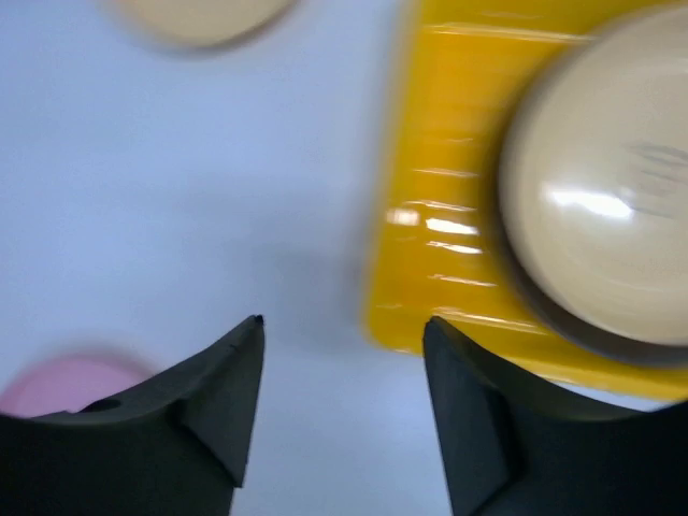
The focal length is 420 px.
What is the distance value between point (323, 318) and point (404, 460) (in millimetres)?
131

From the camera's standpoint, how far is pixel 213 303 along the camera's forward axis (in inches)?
13.54

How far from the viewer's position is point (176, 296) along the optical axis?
34.7 cm

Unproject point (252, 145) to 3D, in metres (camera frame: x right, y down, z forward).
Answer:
(-0.077, -0.091, 0.327)

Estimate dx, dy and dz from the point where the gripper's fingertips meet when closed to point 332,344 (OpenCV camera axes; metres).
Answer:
(-0.012, 0.043, 0.186)

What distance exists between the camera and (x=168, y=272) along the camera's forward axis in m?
0.346

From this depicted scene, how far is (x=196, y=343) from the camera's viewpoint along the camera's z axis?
13.75 inches

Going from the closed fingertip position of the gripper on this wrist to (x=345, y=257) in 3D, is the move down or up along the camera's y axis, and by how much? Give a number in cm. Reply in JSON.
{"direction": "up", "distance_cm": 2.6}

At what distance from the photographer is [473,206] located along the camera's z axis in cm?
30.6

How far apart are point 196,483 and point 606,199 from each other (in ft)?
0.973

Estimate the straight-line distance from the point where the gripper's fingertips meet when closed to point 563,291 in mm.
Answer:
174

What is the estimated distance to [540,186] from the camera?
10.69 inches

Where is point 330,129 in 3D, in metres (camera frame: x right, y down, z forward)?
(-0.016, -0.101, 0.318)

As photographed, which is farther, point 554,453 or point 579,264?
point 579,264

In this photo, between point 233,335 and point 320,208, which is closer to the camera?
point 233,335

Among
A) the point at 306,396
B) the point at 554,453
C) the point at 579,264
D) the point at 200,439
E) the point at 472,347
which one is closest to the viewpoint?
the point at 554,453

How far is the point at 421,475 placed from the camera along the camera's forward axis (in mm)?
336

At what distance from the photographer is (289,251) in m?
0.331

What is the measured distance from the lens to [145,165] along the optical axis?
0.340 metres

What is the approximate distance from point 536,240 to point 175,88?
291 mm

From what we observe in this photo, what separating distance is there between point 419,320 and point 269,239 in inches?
5.18

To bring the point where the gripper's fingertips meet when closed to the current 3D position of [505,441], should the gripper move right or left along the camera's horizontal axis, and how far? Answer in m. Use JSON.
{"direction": "right", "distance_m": 0.030}

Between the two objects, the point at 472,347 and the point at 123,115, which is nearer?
the point at 472,347

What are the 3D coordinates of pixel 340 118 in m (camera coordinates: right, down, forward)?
(-0.009, -0.108, 0.316)

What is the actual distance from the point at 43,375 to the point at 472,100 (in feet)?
1.393

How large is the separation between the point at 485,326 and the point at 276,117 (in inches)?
8.67

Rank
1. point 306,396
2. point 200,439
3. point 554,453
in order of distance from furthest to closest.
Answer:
point 306,396 → point 200,439 → point 554,453
